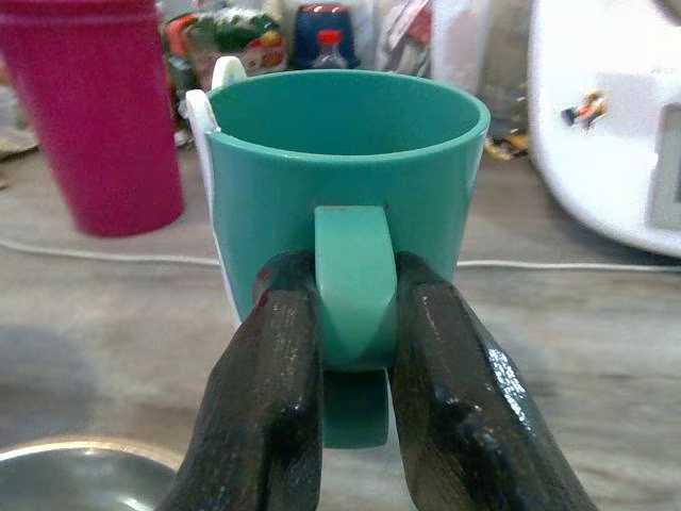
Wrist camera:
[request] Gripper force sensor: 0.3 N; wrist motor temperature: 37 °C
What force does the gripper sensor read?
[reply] 0.3 N
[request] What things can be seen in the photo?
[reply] Green mug, dark gripper fingers, magenta cup, white cable, part of a metal bowl, white device, background clutter
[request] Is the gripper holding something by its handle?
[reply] Yes
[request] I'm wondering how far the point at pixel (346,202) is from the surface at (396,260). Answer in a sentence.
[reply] Measured point to point, the surface at (396,260) and the point at pixel (346,202) are 1.7 centimeters apart.
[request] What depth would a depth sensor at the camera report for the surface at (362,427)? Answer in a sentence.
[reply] Measured from the camera, the surface at (362,427) is 8.9 centimeters away.
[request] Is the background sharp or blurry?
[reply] Somewhat blurry
